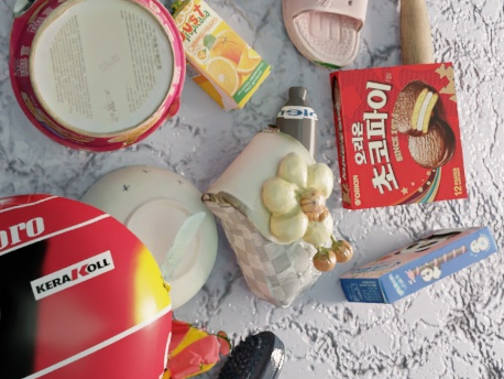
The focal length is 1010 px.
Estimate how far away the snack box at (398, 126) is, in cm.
112.7
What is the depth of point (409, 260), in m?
1.087
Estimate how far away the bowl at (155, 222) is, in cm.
100.0
